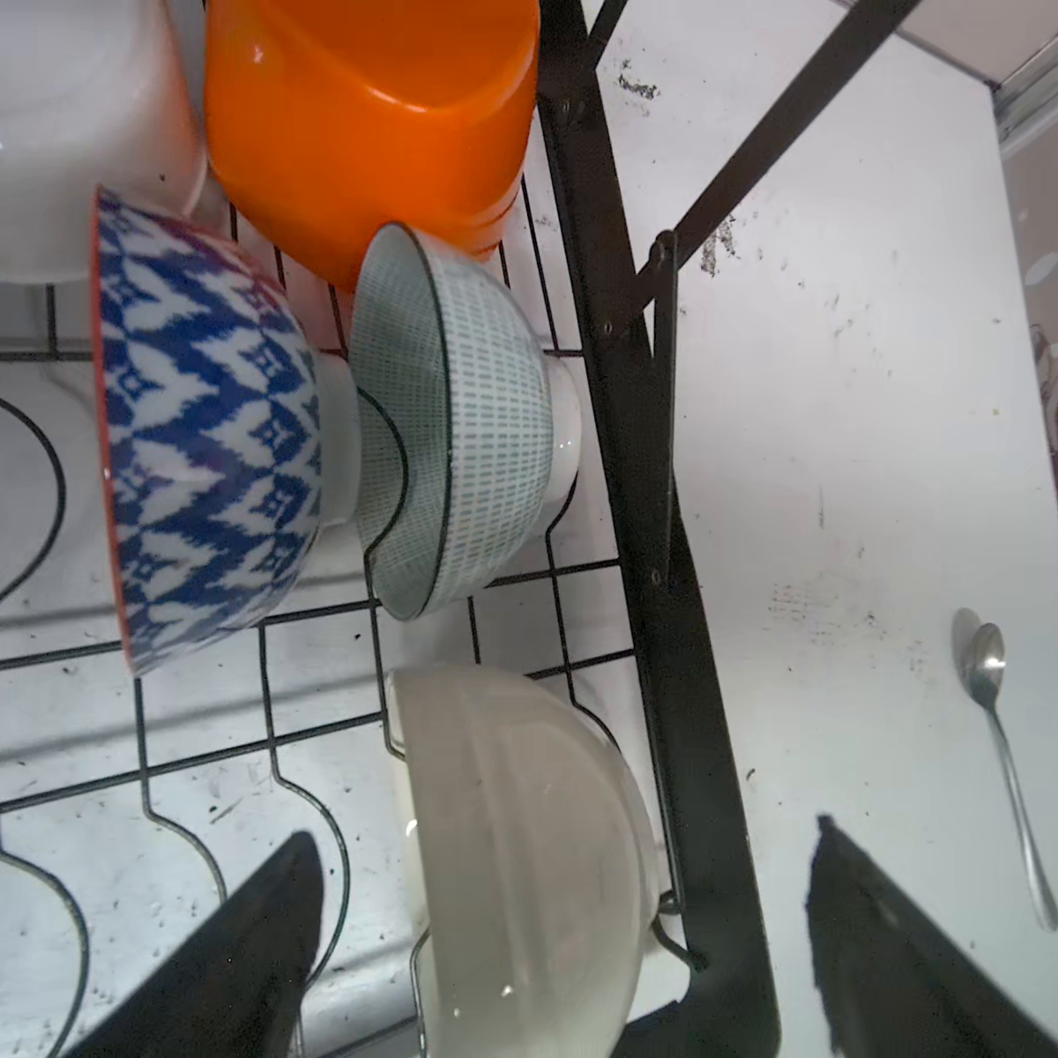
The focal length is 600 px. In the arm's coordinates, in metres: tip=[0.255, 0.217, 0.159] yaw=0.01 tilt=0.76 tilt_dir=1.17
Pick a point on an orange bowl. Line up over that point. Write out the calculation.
Orange bowl: at (365, 100)
Going straight down, the gripper lands at: (500, 806)
Offset right in the picture ≈ -0.038 m
Offset up in the picture ≈ 0.177 m
Picture right, in the arm's axes = (cos(yaw), sin(yaw)) = (cos(0.01), sin(0.01)) = (1.000, 0.010)
Picture up, in the arm's axes = (-sin(yaw), cos(yaw)) = (-0.010, 1.000)
Move = offset right × picture right + offset up × picture up = -0.038 × (1.000, 0.010) + 0.177 × (-0.010, 1.000) = (-0.040, 0.177) m
Target = tip + move = (0.255, 0.217) + (-0.040, 0.177) = (0.215, 0.394) m
Length of the move = √((-0.040)² + 0.177²) = 0.181 m
Lined up before moving (within 0.02 m)? 0.181 ≥ 0.02, so no
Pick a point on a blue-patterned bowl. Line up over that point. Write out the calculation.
Blue-patterned bowl: at (200, 350)
Going straight down, the gripper lands at: (500, 806)
Offset right in the picture ≈ -0.066 m
Offset up in the picture ≈ 0.089 m
Picture right, in the arm's axes = (cos(yaw), sin(yaw)) = (cos(0.01), sin(0.01)) = (1.000, 0.010)
Picture up, in the arm's axes = (-sin(yaw), cos(yaw)) = (-0.010, 1.000)
Move = offset right × picture right + offset up × picture up = -0.066 × (1.000, 0.010) + 0.089 × (-0.010, 1.000) = (-0.067, 0.088) m
Target = tip + move = (0.255, 0.217) + (-0.067, 0.088) = (0.188, 0.305) m
Length of the move = √((-0.067)² + 0.088²) = 0.111 m
Lined up before moving (within 0.02 m)? 0.111 ≥ 0.02, so no
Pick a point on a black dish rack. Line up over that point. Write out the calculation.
Black dish rack: at (724, 1019)
Going straight down, the gripper lands at: (500, 806)
Offset right in the picture ≈ 0.104 m
Offset up in the picture ≈ -0.089 m
Picture right, in the arm's axes = (cos(yaw), sin(yaw)) = (cos(0.01), sin(0.01)) = (1.000, 0.010)
Picture up, in the arm's axes = (-sin(yaw), cos(yaw)) = (-0.010, 1.000)
Move = offset right × picture right + offset up × picture up = 0.104 × (1.000, 0.010) + (-0.089) × (-0.010, 1.000) = (0.105, -0.088) m
Target = tip + move = (0.255, 0.217) + (0.105, -0.088) = (0.360, 0.129) m
Length of the move = √(0.105² + (-0.088)²) = 0.137 m
Lined up before moving (within 0.02 m)? 0.137 ≥ 0.02, so no
